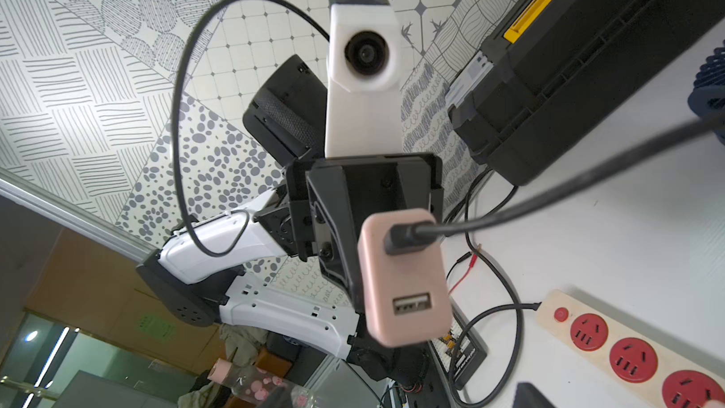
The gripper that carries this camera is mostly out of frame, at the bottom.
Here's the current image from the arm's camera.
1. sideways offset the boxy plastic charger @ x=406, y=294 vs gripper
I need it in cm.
0.1 right
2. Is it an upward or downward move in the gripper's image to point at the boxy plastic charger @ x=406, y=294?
up
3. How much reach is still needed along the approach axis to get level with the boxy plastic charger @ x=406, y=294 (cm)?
1.5
